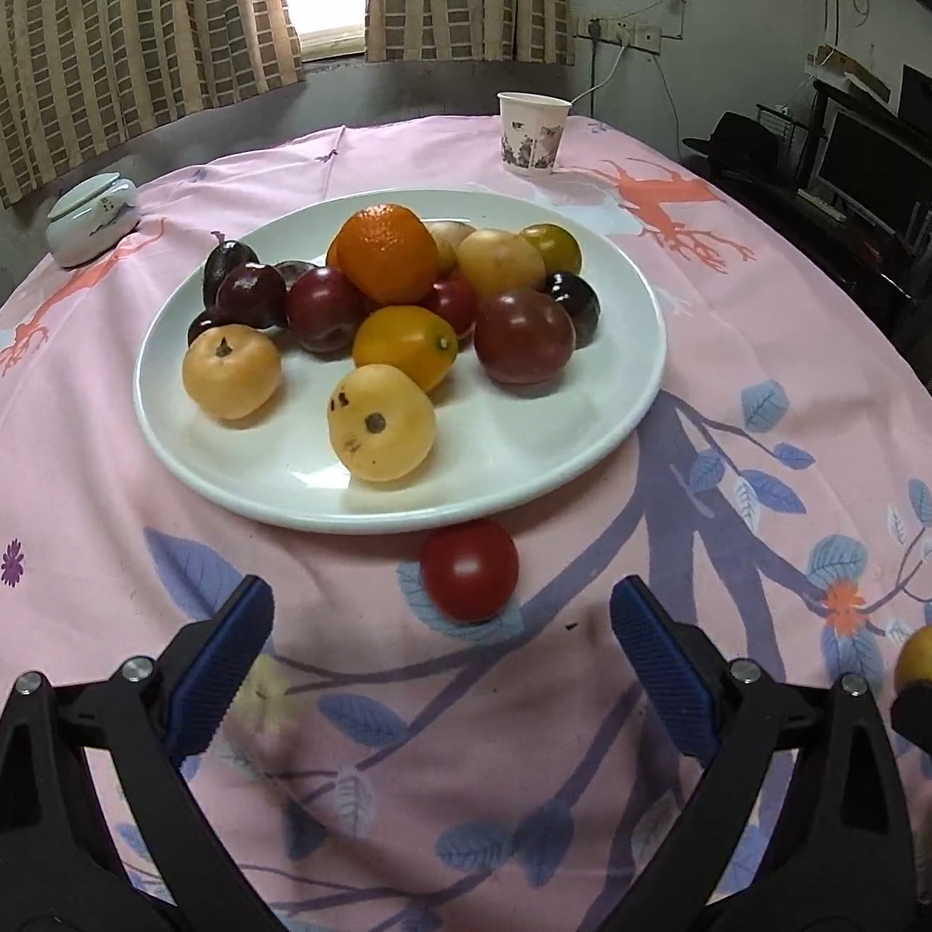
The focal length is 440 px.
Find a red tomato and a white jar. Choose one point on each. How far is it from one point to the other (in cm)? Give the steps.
Red tomato: pixel (469, 564), depth ≈ 12.3 cm
White jar: pixel (107, 196), depth ≈ 33.6 cm
Gap across the image ≈ 51.7 cm
Depth gap = 33.6 − 12.3 = 21.3 cm
Total distance = √(gap across the image² + depth gap²) = √(51.7² + 21.3²) = 55.9 cm
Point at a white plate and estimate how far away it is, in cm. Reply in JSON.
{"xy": [505, 448], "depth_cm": 16.8}
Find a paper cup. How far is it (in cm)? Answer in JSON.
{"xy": [533, 121], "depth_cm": 31.7}
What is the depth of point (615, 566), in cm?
14.3
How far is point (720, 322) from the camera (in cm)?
21.5
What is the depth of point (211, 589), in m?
0.141
